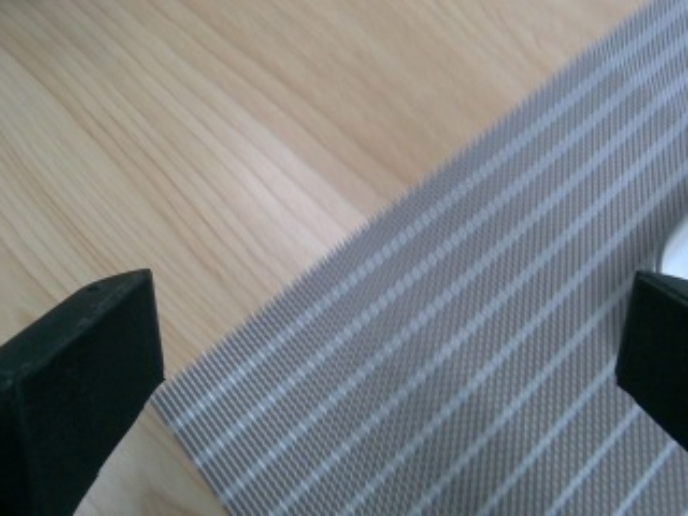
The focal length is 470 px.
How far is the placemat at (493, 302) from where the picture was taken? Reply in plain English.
It's roughly 15.7 cm from the lens.
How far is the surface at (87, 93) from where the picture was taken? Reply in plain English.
It's roughly 20.0 cm from the lens.
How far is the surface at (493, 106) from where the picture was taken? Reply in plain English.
It's roughly 19.4 cm from the lens.
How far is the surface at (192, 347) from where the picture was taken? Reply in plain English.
It's roughly 15.1 cm from the lens.
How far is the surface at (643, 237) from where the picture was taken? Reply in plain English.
It's roughly 16.6 cm from the lens.
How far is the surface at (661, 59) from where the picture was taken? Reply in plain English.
It's roughly 20.5 cm from the lens.
